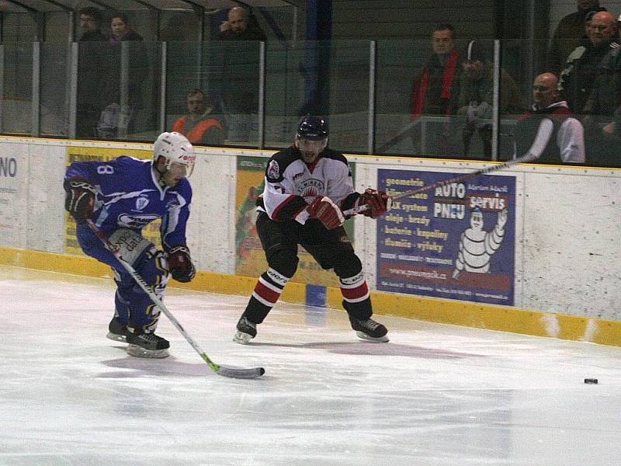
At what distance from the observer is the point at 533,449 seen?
855 cm

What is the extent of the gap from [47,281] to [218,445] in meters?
9.08

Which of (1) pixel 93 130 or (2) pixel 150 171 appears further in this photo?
(1) pixel 93 130

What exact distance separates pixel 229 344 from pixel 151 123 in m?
4.98

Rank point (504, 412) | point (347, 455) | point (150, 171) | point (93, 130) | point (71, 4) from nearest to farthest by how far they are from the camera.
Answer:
point (347, 455) → point (504, 412) → point (150, 171) → point (93, 130) → point (71, 4)

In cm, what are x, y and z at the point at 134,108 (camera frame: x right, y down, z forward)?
(-125, -88, 1784)

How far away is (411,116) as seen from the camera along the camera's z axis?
14.9 meters

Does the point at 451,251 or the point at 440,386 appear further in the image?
the point at 451,251

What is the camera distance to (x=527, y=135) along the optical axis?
45.6 feet

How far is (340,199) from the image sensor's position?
42.9 ft

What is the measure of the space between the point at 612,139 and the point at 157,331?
2.64 meters

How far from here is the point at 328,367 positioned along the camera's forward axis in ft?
38.2

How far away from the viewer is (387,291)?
49.1 ft

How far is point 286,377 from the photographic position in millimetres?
11133

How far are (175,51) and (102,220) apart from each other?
5.51 m

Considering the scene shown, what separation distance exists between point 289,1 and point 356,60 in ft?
14.8

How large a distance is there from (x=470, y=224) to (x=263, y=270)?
241 cm

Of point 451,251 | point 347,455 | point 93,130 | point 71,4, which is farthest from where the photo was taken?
point 71,4

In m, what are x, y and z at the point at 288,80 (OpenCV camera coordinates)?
(-0.14, -0.98, 16.17)

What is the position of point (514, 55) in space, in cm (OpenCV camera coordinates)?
(114, -99, 1403)

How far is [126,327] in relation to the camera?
41.3 feet

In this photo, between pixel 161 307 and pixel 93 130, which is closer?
pixel 161 307

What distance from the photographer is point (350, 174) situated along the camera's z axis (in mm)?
13133
